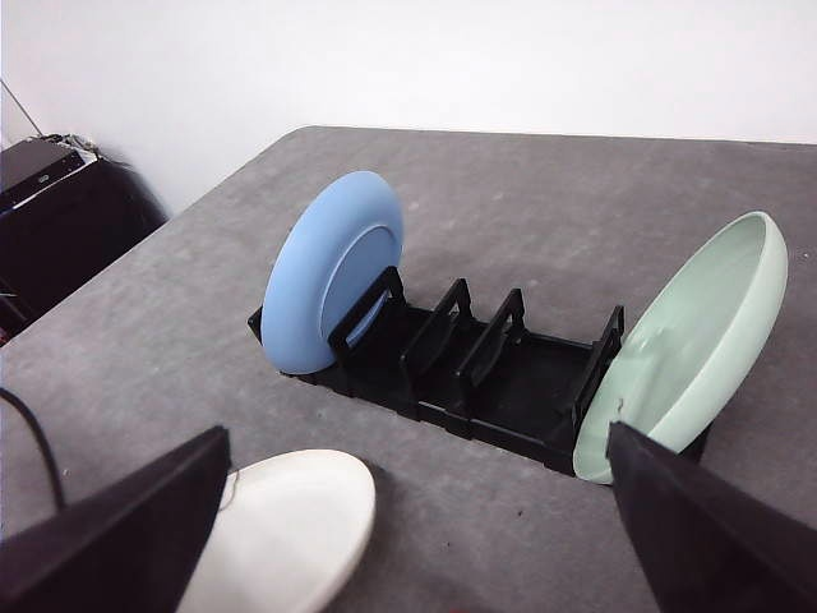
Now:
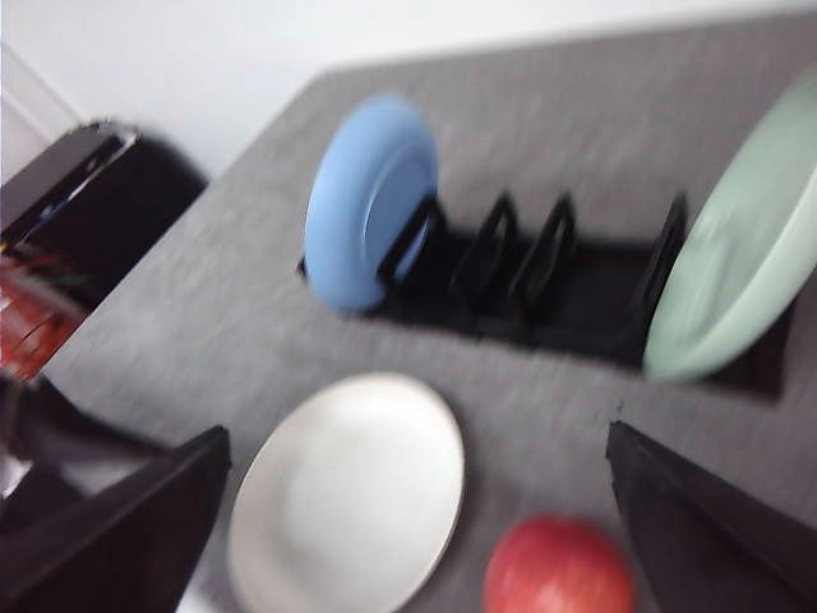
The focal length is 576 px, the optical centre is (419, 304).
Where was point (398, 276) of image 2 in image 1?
[349, 344]
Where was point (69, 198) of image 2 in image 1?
[15, 207]
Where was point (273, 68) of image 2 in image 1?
[250, 116]
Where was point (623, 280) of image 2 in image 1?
[561, 377]
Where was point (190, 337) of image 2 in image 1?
[121, 376]
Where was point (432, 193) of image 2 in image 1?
[392, 267]
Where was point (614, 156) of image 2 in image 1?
[564, 255]
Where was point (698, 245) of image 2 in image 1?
[631, 356]
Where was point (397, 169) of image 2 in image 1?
[360, 242]
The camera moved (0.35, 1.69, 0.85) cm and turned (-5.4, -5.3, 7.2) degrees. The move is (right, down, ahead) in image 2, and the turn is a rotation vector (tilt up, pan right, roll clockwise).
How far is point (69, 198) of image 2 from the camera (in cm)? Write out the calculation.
In image 1: (15, 207)
Lens distortion: small
Without the rotation = (15, 207) rotated by (5.4, 5.3, -7.2) degrees = (73, 204)
Shift in y = 204 − 198 = 6 px, too small to triangulate
Depth ≈ 155.5 cm
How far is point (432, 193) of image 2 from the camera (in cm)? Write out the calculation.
In image 1: (392, 267)
Lens distortion: small
Without the rotation = (392, 267) rotated by (5.4, 5.3, -7.2) degrees = (437, 212)
Shift in y = 212 − 193 = 19 px
Pixels from centre = 212 − 304 = -92 px
Depth = (focal length × move down − pixels from centre × move ahead) ÷ shift = (576 × 1.69 − (-92) × 0.85) ÷ 19 = (973.44 − (-78.2)) ÷ 19 = 1051.64 ÷ 19 = 55.3 cm
